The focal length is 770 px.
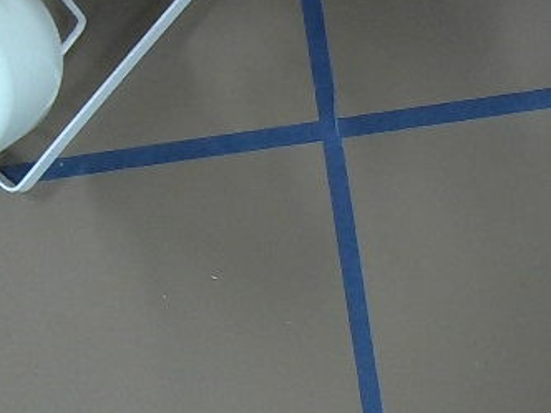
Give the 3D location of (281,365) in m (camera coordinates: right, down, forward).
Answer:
(0.003, 0.079, 0.383)

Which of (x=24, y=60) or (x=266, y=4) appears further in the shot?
(x=266, y=4)

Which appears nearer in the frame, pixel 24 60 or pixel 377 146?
pixel 24 60

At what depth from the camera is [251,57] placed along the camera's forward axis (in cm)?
37.9

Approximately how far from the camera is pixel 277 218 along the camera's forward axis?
38.1cm

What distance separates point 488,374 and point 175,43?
224 millimetres

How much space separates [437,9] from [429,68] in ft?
0.095

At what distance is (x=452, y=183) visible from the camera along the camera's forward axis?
37.5cm

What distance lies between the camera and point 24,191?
1.268ft

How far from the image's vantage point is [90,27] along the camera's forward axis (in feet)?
1.256

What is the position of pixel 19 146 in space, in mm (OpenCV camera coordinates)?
(-124, -29, 385)

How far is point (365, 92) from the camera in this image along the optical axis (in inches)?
14.80

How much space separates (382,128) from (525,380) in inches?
5.69

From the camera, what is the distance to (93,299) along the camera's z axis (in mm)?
387

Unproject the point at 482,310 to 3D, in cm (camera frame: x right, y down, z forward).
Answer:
(10.2, 5.2, 37.6)

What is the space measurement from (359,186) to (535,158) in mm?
88

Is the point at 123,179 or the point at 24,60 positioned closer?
the point at 24,60

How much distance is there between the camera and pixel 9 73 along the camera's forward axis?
250 millimetres

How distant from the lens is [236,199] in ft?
1.252

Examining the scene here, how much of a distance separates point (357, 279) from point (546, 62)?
5.56 inches

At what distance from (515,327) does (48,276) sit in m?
0.232
